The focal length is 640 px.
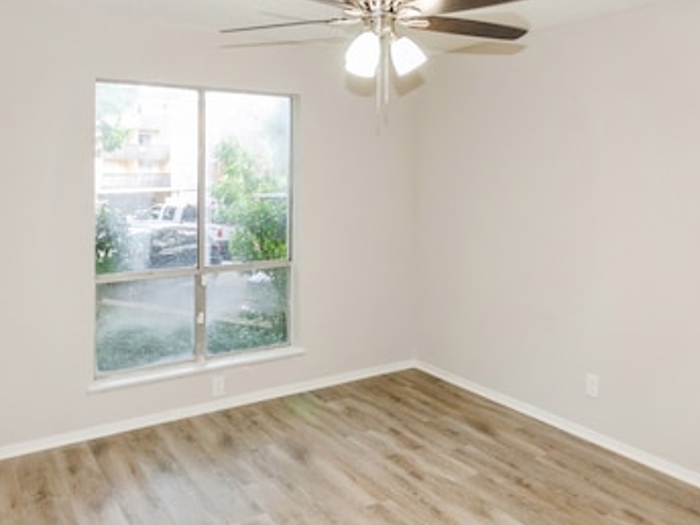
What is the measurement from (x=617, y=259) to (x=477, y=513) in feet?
5.61

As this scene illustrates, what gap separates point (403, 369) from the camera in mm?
5380

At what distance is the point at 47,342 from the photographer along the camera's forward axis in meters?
3.77

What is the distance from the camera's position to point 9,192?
11.6 feet

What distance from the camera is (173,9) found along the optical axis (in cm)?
357

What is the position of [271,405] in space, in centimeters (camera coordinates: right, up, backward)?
(-55, -100, -455)

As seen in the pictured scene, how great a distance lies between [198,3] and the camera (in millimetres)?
3443

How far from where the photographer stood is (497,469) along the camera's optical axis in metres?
3.70

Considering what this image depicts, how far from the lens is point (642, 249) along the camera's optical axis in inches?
148

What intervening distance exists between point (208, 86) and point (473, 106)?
6.29ft

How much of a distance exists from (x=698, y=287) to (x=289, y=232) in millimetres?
2646

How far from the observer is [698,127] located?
3.43 m

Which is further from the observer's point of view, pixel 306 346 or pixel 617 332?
pixel 306 346

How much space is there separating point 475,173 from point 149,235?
7.74ft

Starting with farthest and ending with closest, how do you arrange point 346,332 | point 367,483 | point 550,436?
point 346,332
point 550,436
point 367,483

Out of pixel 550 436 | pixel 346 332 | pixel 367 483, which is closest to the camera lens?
pixel 367 483

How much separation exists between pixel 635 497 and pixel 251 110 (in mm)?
3309

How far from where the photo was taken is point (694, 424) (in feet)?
11.8

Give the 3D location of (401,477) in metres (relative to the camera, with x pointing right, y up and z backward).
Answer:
(0.28, -1.16, -3.58)

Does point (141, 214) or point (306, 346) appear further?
point (306, 346)

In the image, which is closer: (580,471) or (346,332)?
(580,471)

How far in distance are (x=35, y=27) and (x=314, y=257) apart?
7.78ft

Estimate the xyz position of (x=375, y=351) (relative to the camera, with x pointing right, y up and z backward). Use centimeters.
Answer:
(20, -71, -525)
